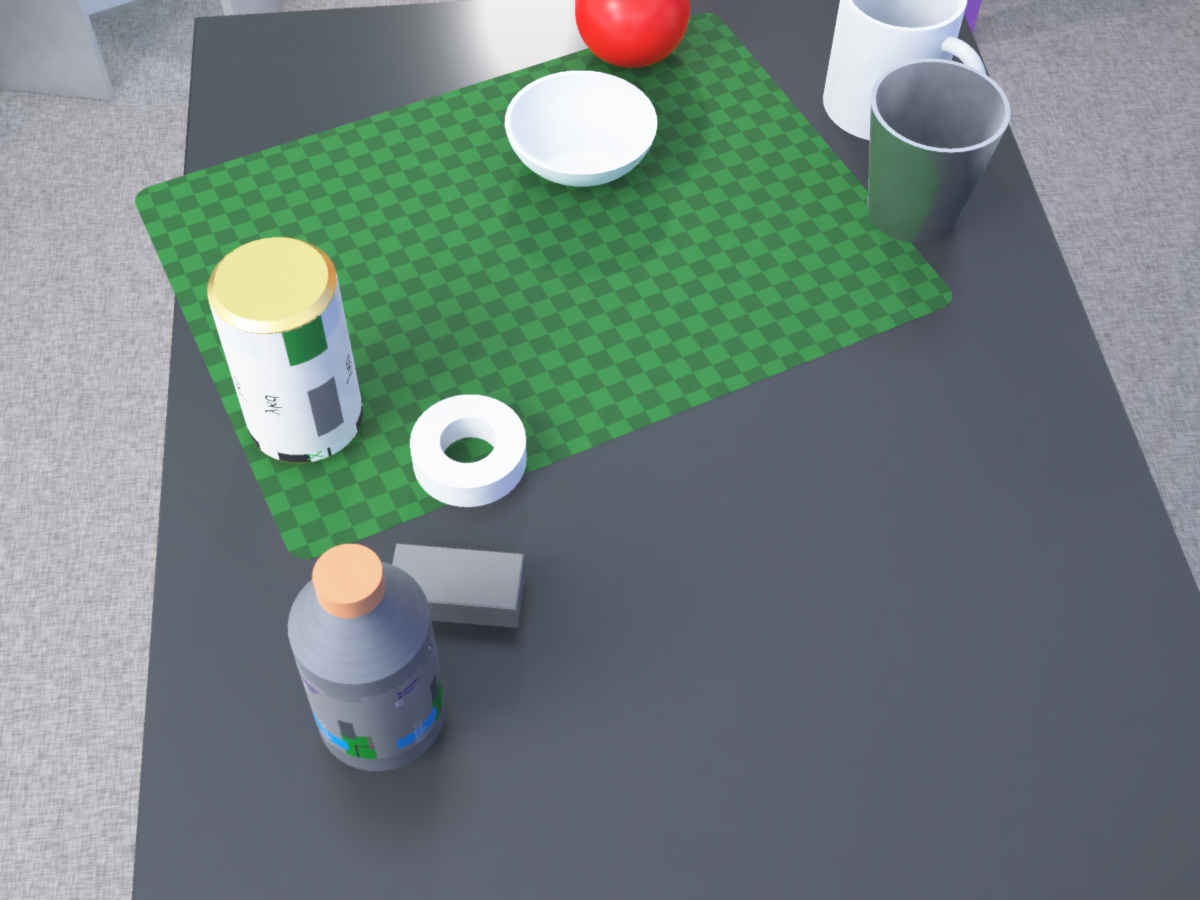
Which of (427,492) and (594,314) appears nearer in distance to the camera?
(427,492)

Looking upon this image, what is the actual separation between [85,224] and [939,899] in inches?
66.69

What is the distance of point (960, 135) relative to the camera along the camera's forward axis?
3.050 feet

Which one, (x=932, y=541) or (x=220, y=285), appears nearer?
(x=220, y=285)

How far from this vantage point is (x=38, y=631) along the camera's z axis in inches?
65.58

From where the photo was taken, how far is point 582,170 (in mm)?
966

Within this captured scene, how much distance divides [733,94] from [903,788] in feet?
1.68

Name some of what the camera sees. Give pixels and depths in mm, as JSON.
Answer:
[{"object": "bowl", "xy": [581, 127], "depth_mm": 990}, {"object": "cup", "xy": [937, 117], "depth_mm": 931}]

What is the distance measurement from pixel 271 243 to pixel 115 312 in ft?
4.19

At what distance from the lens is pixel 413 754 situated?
2.367 ft

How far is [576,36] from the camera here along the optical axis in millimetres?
1053

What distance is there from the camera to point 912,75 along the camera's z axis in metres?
0.91

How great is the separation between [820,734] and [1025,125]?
166.2 centimetres

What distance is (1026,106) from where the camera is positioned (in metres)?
2.21

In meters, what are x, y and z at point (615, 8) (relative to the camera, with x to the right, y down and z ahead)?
(0.010, -0.295, 0.976)

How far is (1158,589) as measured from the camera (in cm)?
79.0

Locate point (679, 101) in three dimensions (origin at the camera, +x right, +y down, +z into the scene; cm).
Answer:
(5.5, -24.2, 101.3)

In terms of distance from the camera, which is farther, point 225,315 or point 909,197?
point 909,197
